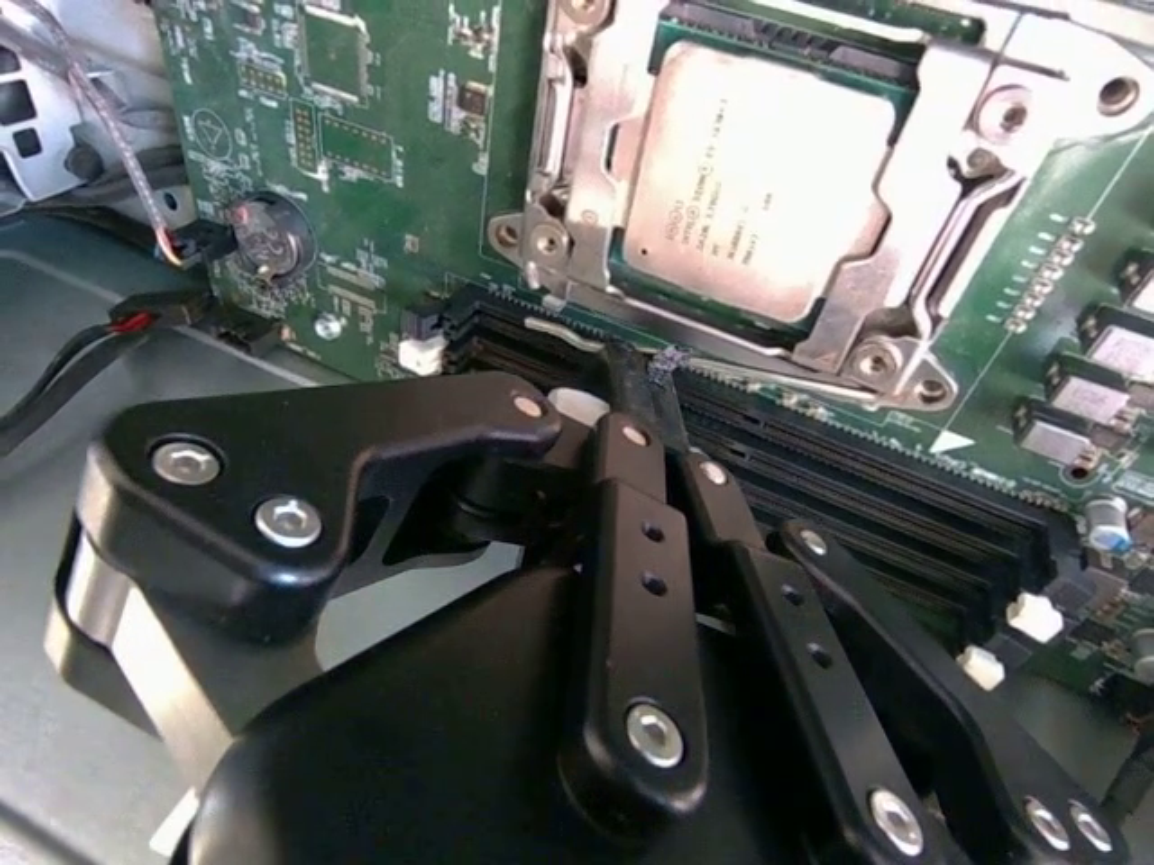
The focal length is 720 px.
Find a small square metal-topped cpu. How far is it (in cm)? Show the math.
Pixel: (758, 181)
Edges: (642, 154), (884, 221)
Span in the image = sqrt((884 - 642)^2 + (221 - 154)^2) = 251 px
Real span: about 4.3 cm
Distance = focal length * real span / span in the image = 720 * 4.3 / 251 = 12.3 cm
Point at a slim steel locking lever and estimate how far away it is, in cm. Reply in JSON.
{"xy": [951, 242], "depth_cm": 11.8}
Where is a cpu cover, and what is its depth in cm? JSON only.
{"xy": [821, 332], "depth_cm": 13.4}
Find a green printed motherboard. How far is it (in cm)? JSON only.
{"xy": [363, 109], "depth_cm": 15.6}
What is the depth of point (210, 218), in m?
0.196
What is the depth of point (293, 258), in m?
0.184
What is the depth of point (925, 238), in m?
0.119
